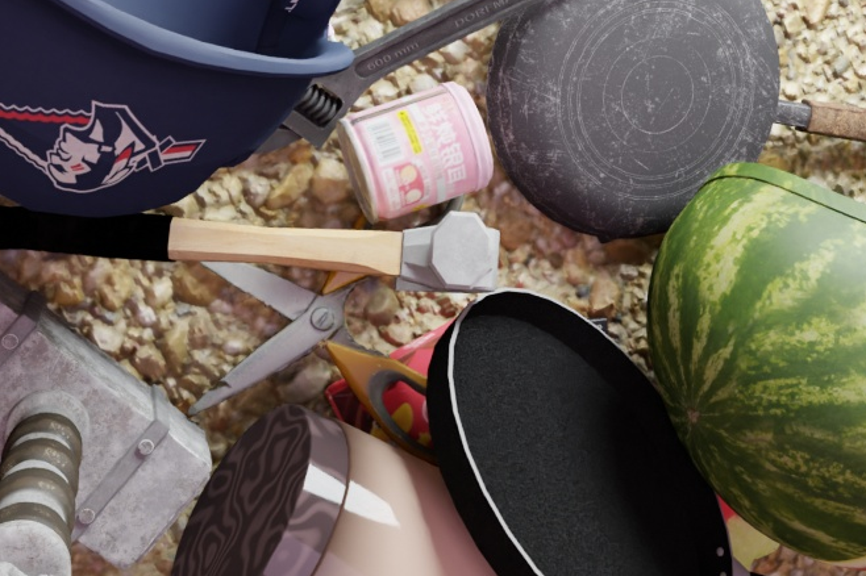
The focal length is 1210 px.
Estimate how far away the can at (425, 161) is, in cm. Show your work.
Endpoints: (350, 173), (487, 129)
Real size ≈ 8.5 cm
Size in the image = sqrt((487 - 350)^2 + (173 - 129)^2) = 144 px
Distance = focal length * real size / size in the image = 1210 * 8.5 / 144 = 71.4 cm
